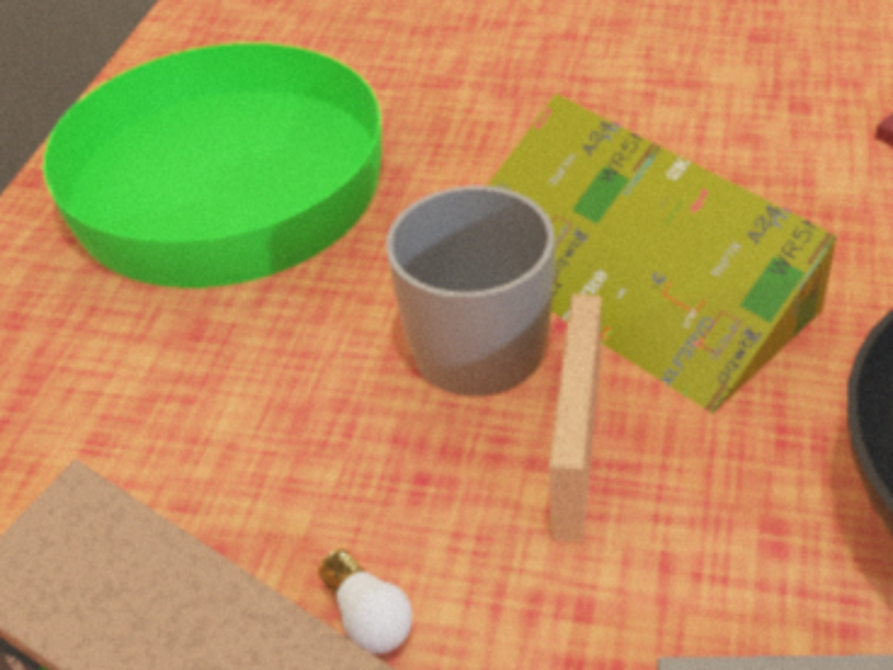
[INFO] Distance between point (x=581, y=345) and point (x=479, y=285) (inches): 3
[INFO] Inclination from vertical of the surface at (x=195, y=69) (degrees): 6
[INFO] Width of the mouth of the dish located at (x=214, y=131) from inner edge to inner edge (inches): 6
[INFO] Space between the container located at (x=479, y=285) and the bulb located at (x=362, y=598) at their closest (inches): 3
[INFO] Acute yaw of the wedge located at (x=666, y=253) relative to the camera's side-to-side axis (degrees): 46
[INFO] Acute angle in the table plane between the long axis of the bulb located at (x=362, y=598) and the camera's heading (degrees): 31
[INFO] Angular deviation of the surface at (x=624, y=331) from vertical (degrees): 61
